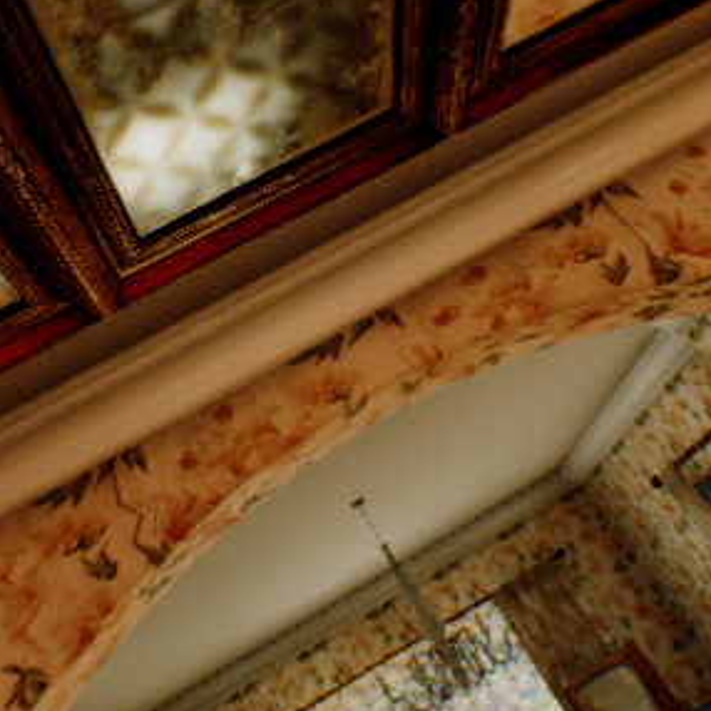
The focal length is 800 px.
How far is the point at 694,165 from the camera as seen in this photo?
253 cm

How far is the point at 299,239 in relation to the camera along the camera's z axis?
2.25 metres

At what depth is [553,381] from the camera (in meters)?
5.58

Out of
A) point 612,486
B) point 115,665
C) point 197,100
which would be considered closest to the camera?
point 197,100

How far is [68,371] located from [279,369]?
596 mm

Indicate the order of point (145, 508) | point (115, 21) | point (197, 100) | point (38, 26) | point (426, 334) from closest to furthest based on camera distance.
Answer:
point (38, 26)
point (115, 21)
point (197, 100)
point (145, 508)
point (426, 334)

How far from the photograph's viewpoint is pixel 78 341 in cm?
206

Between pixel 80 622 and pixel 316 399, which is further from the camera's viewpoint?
pixel 316 399

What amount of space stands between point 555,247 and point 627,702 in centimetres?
598

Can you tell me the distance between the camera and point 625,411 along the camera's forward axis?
7.25 metres

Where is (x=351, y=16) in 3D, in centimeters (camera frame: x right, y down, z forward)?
(-1, -70, 158)

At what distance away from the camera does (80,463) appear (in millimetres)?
2149

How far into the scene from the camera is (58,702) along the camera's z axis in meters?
2.12

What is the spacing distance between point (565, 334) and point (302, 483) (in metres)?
2.19

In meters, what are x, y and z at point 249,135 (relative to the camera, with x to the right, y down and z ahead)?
(-0.24, -0.50, 1.71)

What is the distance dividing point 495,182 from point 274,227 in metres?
0.78

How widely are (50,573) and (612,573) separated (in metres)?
7.82

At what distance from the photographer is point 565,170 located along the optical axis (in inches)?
97.3

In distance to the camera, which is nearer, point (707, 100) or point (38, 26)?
point (38, 26)

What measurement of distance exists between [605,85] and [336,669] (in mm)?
7367

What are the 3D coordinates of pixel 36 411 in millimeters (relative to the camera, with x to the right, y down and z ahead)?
(-885, 149, 2121)

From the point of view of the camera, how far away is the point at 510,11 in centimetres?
187
